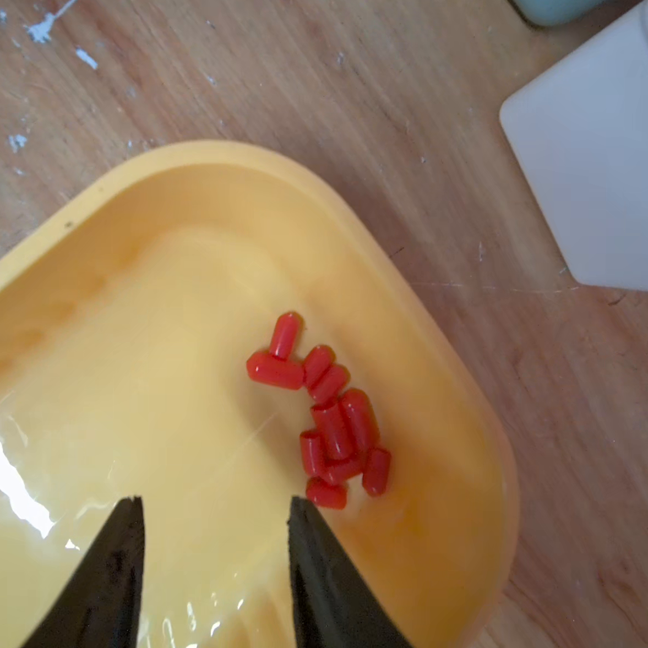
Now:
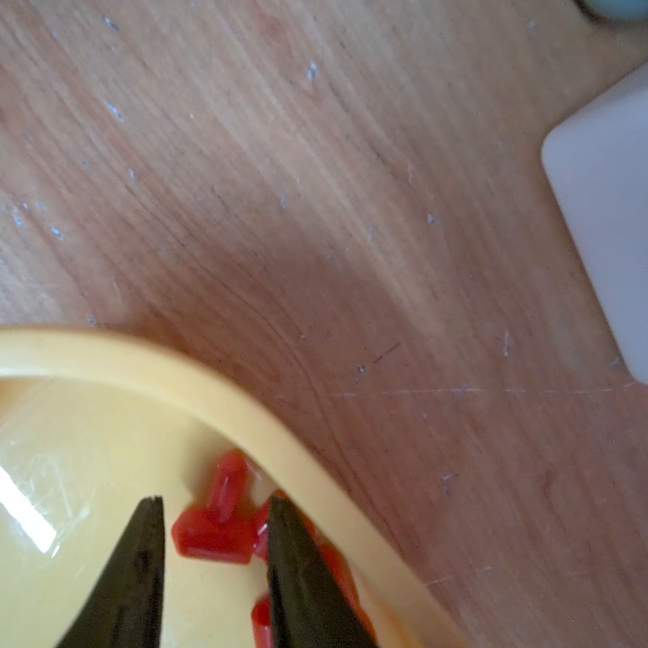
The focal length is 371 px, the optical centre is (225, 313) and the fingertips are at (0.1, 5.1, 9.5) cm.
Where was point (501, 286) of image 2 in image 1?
[475, 209]
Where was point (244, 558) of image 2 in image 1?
[298, 381]
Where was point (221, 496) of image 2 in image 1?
[282, 340]
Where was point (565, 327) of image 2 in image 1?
[523, 242]
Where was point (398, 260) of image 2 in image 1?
[401, 187]
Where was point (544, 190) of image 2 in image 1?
[503, 142]
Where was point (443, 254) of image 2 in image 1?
[432, 185]
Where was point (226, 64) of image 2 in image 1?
[283, 52]
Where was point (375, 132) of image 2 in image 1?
[383, 99]
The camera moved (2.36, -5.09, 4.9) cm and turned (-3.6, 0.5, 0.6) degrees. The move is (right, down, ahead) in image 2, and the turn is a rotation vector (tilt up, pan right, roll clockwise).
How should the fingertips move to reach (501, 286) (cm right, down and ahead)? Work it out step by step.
Match in image 1: (475, 209)
Lens distortion: small, but non-square pixels can throw off triangulation
Estimated depth ≈ 13.0 cm
Right of the camera = (x − centre x) × depth / focal length = (501 − 225) × 13.0 / 371 = 9.7 cm
Down from the camera = (y − centre y) × depth / focal length = (286 − 313) × 13.0 / 371 = -0.9 cm
Offset = (right, down, depth) − fingertips = (9.7, -0.9, 13.0) − (0.1, 5.1, 9.5) = (9.6, -6.0, 3.5) cm
If I closed now, would that point be between the fingertips? no
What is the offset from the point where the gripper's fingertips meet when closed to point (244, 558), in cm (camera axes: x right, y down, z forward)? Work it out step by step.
Match in image 1: (298, 381)
Lens distortion: small
Corrected for the turn = (298, 381) rotated by (3.6, -0.5, -0.6) degrees = (295, 356)
Parallax in y = 356 − 558 = -202 px
Pixels from centre = 356 − 313 = 43 px
Depth = (focal length × move down − pixels from centre × move ahead) / parallax = (371 × (-5.09) − 43 × 4.9) / (-202) = (-1888.39 − 210.7) / (-202) = -2099.09 / (-202) = 10.4 cm
Right of the camera ≈ 0.5 cm
Down from the camera ≈ 6.4 cm
Offset = (right, down, depth) − fingertips = (0.5, 6.4, 10.4) − (0.1, 5.1, 9.5) = (0.4, 1.3, 0.9) cm
If I closed now, would that point be between the fingertips? maybe
